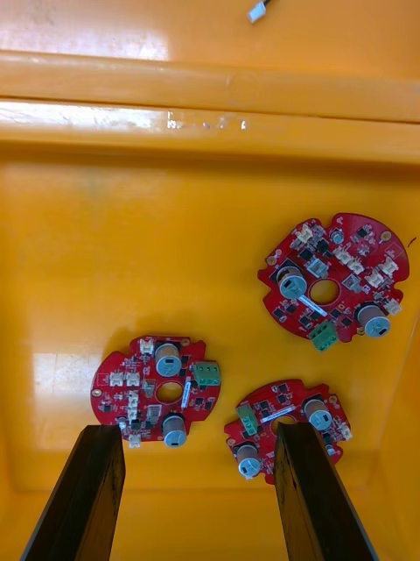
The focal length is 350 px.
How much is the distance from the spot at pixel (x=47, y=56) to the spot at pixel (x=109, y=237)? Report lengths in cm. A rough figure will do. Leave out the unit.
10
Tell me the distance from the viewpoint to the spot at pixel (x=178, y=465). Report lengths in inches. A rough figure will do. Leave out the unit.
11
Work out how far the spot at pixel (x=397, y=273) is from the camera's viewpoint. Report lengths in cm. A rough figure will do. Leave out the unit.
21
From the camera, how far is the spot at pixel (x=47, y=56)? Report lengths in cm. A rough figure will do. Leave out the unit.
13
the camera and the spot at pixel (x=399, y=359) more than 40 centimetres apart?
no
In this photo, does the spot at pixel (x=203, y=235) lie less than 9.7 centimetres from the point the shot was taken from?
no
